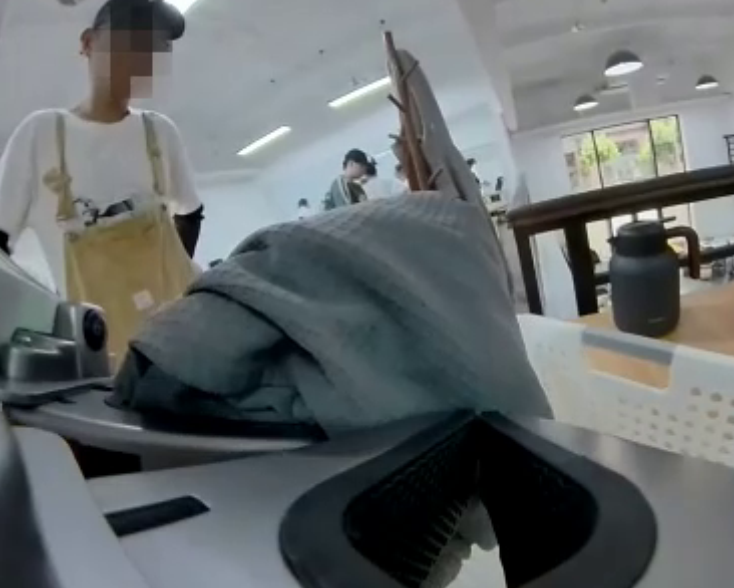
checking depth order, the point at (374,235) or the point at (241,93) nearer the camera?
point at (374,235)
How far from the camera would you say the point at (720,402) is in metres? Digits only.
0.10
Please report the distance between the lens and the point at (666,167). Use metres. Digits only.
3.67
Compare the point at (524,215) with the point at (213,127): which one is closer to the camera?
point at (524,215)
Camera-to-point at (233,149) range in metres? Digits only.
5.75
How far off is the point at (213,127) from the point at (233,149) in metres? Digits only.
0.79
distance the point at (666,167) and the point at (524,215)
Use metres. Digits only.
6.64
